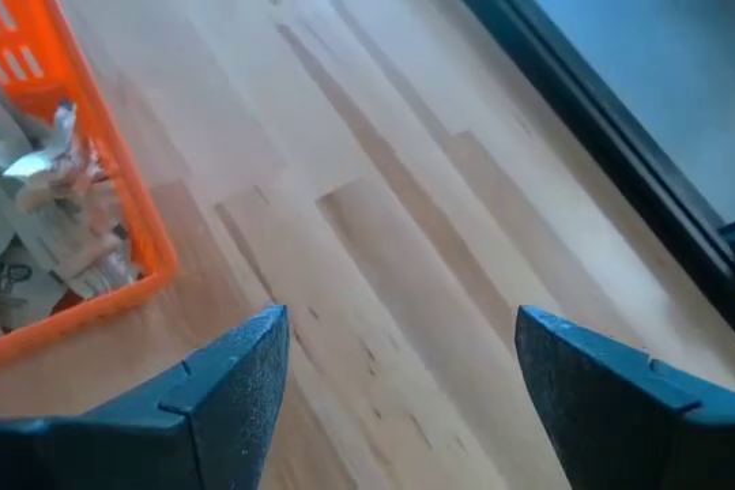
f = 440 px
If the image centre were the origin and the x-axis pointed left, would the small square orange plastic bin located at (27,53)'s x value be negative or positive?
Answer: positive
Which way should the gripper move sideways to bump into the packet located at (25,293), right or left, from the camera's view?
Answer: left
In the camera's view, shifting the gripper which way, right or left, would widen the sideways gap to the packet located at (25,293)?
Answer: right
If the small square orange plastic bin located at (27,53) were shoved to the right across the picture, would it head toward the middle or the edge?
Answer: the middle
